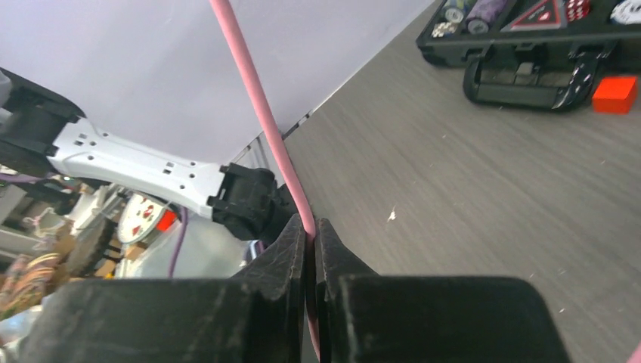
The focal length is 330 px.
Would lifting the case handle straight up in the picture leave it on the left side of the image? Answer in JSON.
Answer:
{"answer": "no"}
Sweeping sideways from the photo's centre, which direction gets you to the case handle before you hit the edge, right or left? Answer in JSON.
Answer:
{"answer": "right"}
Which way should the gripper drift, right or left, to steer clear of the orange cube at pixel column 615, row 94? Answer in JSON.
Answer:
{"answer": "left"}
